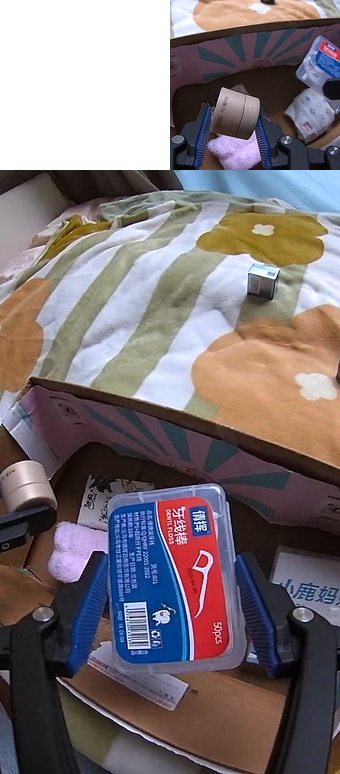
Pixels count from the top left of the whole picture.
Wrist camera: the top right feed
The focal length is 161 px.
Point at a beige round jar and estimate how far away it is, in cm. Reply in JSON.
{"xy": [236, 117], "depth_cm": 9.9}
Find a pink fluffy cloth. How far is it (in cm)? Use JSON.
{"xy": [235, 153], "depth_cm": 16.1}
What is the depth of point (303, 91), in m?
0.218
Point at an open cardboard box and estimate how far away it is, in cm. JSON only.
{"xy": [232, 32], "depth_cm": 16.0}
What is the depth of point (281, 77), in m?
0.242
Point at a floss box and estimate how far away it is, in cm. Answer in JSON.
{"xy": [327, 66], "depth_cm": 12.0}
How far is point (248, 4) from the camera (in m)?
0.332
